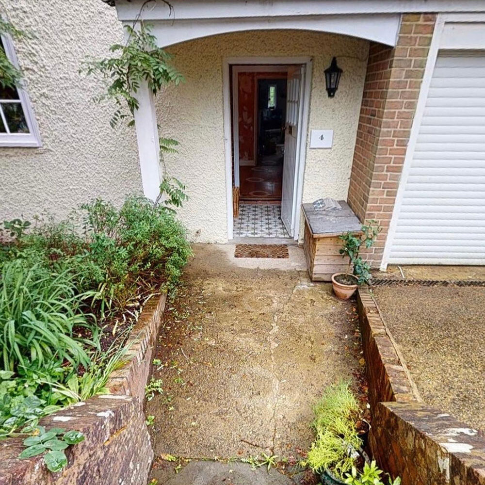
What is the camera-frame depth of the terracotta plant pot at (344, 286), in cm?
315.0
